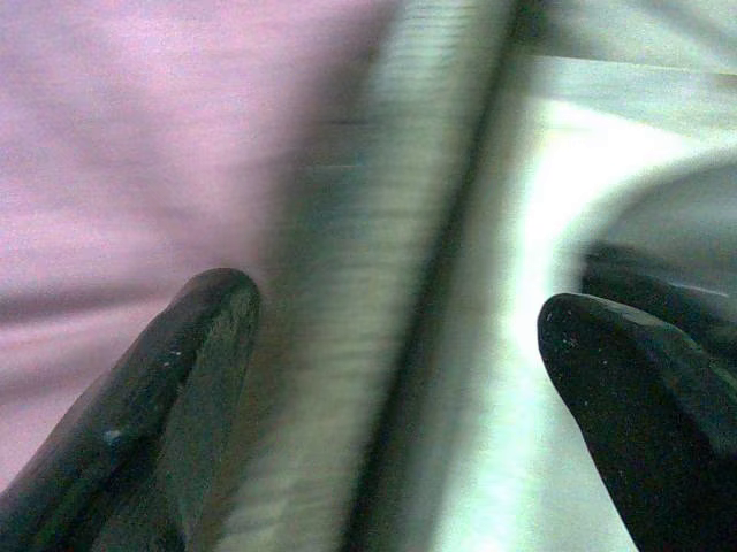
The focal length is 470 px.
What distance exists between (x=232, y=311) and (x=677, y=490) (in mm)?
73

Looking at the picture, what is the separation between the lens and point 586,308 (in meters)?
0.089

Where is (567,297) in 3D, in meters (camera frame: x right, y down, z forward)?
(0.042, 0.005, 0.099)

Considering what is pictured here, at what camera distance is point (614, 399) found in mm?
74

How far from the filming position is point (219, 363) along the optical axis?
78mm

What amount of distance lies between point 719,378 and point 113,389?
8.2 cm

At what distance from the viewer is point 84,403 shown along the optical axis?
0.201 feet

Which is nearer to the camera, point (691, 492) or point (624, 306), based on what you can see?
point (691, 492)

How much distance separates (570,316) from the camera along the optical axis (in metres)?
0.092

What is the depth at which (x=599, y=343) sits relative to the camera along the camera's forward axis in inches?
3.15

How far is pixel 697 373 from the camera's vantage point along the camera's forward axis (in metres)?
0.064

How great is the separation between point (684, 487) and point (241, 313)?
7.6cm

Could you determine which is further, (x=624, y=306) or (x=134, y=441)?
(x=624, y=306)

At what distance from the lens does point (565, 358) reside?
92 millimetres

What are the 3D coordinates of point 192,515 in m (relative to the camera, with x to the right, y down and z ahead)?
(-0.028, 0.038, 0.073)

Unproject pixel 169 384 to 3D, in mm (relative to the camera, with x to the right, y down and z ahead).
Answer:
(-27, 15, 62)

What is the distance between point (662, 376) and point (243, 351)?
0.073m

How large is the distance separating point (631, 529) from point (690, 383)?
0.028 metres

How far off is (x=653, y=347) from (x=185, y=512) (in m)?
0.073

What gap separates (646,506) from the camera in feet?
0.224

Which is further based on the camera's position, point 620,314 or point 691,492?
point 620,314
